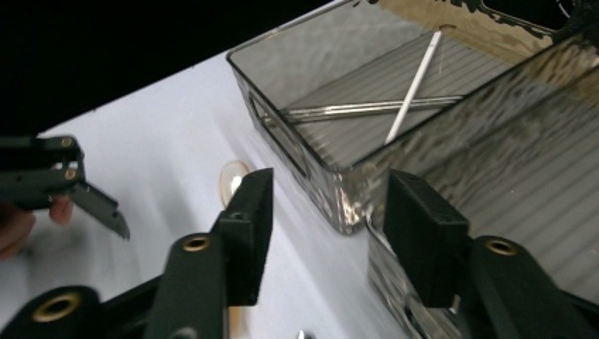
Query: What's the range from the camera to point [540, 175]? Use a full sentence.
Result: Measured from the camera, point [540, 175] is 215 mm away.
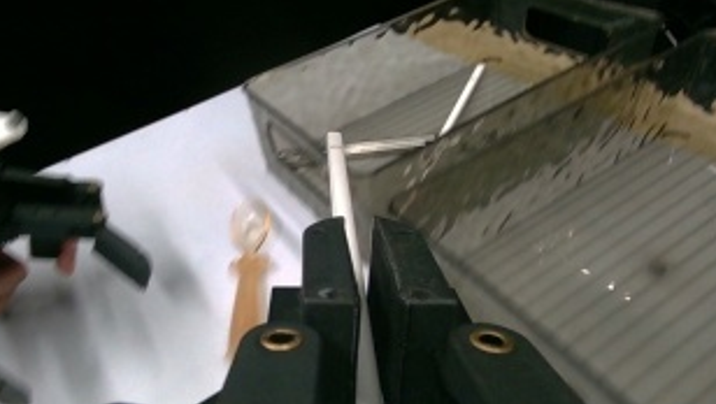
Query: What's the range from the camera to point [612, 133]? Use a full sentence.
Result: Measured from the camera, point [612, 133] is 350 mm away.
